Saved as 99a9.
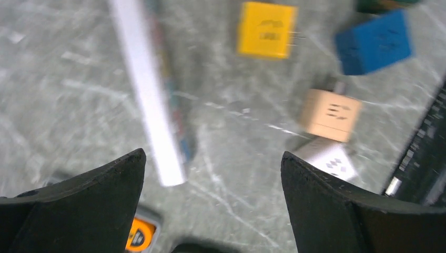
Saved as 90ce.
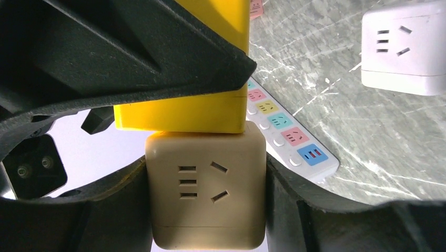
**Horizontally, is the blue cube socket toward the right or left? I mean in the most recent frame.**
right

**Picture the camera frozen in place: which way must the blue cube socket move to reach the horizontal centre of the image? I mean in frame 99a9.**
left

